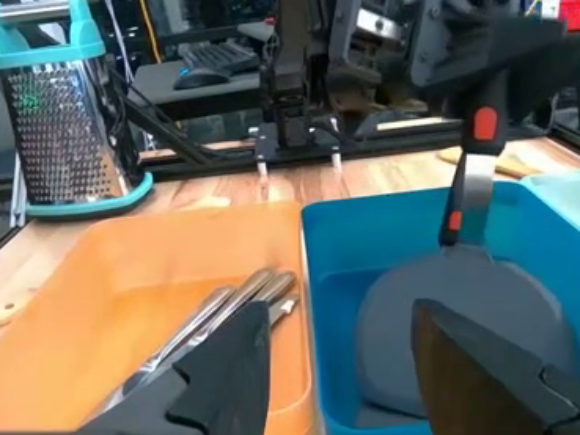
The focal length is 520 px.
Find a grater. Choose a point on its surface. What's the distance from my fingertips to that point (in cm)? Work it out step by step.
Where the fingertips would meet: pixel (348, 320), depth: about 10.9 cm
Grater: pixel (87, 181), depth: about 63.9 cm
Forward = object depth - fingertip depth = 63.9 - 10.9 = 53.0 cm
Right of the fingertips: about -27.5 cm
Down from the fingertips: about -8.3 cm
Distance = sqrt(forward^2 + right^2 + down^2) = sqrt(53.0^2 + (-27.5)^2 + (-8.3)^2) = 60.3 cm
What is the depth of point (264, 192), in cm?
66.7
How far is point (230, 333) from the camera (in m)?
0.088
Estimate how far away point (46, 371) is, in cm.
33.7
